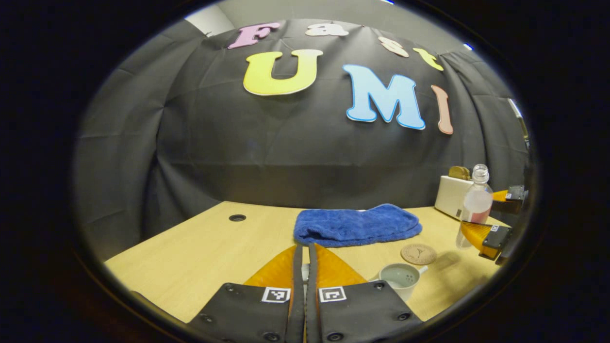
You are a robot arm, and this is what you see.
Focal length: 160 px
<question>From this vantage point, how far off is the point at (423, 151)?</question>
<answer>About 532 millimeters</answer>
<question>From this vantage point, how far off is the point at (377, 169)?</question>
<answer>About 564 millimeters</answer>
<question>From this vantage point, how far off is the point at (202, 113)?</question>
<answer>About 522 millimeters</answer>
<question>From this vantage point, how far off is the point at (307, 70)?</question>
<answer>About 522 millimeters</answer>
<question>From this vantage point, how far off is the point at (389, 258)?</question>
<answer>About 246 millimeters</answer>
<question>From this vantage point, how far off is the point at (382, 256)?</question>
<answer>About 258 millimeters</answer>
